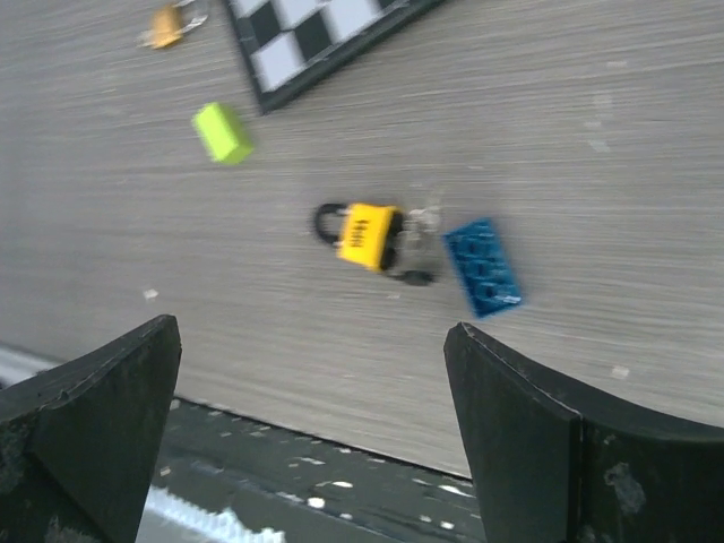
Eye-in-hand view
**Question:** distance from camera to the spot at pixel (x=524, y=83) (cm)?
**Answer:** Approx. 33.9 centimetres

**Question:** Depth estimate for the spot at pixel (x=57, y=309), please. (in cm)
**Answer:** Approx. 56.1 centimetres

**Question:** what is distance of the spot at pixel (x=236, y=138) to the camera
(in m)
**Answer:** Approx. 0.419 metres

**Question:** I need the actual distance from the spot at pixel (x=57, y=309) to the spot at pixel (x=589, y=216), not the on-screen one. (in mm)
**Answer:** Approx. 572 millimetres

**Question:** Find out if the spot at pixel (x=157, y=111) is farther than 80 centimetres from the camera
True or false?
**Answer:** False

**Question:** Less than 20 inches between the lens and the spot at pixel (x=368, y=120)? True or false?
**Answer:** True

